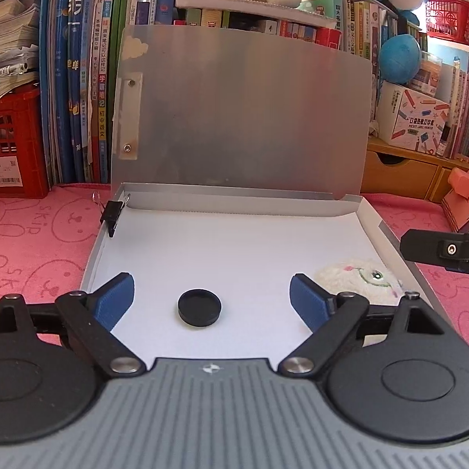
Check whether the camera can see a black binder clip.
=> yep
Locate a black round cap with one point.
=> (199, 308)
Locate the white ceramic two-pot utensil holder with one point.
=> white ceramic two-pot utensil holder not found
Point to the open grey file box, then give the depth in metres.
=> (389, 234), 0.283 metres
